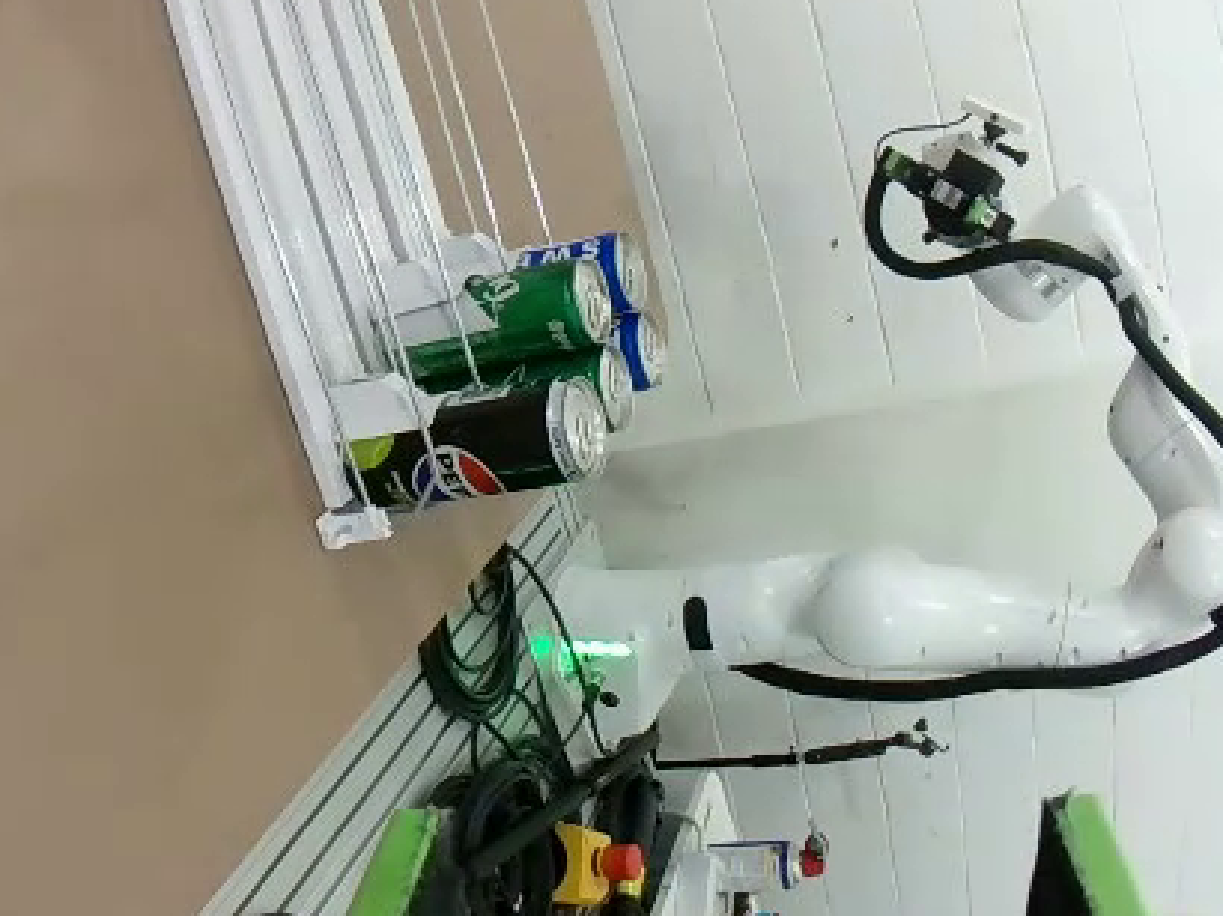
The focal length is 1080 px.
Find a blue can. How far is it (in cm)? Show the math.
Pixel: (639, 338)
Opposite edges: (628, 314), (658, 383)
Size in the image = sqrt((658 - 628)**2 + (383 - 314)**2) = 75 px
Actual size ~ 4.7 cm
Depth = focal length * actual size / size in the image = 1080 * 4.7 / 75 = 67.7 cm
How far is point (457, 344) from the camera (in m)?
0.606
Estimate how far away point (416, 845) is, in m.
0.121
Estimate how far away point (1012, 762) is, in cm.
223.8
